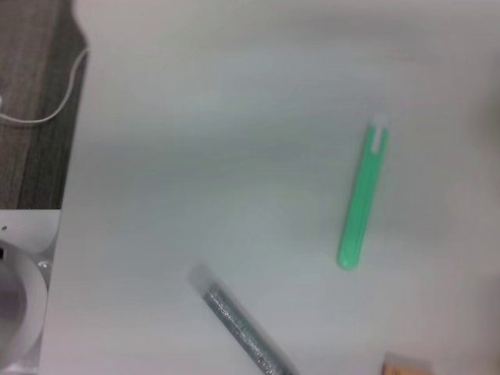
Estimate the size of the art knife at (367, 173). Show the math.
Actual size ≈ 12.5 cm
Edge pixels: (345, 268), (381, 117)
Size in the image = √((381 − 345)² + (268 − 117)²) = 155 px
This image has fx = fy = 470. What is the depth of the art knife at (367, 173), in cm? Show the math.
Depth = focal length × actual size / size in the image = 470 × 12.5 / 155 = 37.9 cm
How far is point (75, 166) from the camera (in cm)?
39.0
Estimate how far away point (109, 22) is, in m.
0.43
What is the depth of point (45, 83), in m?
1.35
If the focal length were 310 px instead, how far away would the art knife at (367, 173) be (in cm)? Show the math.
Depth = focal length × actual size / size in the image = 310 × 12.5 / 155 = 25.0 cm
